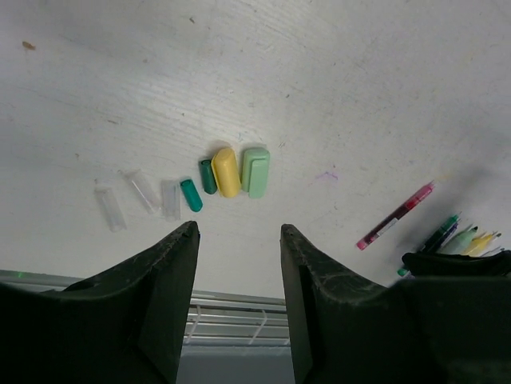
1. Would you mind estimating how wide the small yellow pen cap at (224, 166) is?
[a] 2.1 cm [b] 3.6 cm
[a] 2.1 cm
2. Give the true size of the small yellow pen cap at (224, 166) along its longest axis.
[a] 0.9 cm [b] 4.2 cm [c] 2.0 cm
[b] 4.2 cm
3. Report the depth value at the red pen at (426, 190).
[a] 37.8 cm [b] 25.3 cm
[a] 37.8 cm
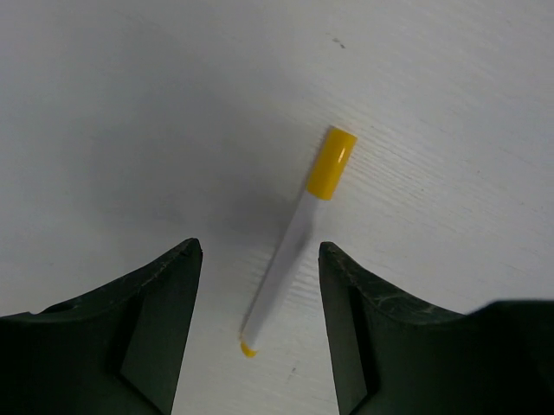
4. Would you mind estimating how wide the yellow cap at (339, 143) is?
1.3 cm
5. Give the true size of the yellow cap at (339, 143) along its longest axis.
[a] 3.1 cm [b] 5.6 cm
[a] 3.1 cm
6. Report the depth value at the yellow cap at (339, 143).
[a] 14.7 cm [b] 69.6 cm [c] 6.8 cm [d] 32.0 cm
[a] 14.7 cm
